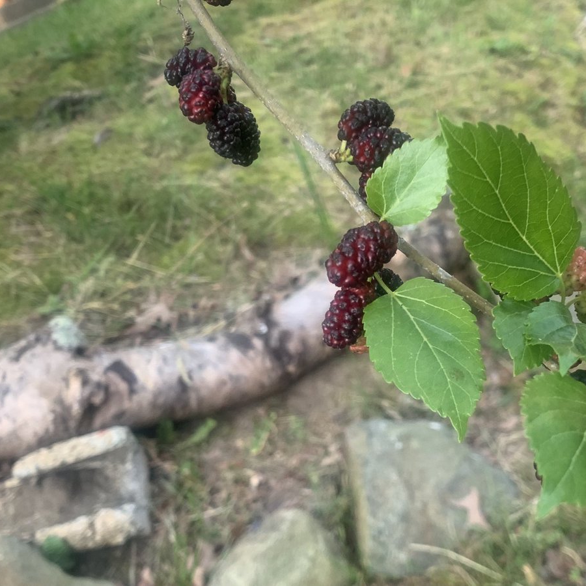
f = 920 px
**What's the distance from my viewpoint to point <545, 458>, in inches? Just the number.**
8.5

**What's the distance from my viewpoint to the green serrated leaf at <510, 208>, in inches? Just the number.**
9.6

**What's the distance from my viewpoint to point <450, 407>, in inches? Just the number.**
9.7

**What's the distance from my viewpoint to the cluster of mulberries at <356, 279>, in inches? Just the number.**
10.3

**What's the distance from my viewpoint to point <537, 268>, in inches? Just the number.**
10.0

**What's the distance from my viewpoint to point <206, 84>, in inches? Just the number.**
11.2

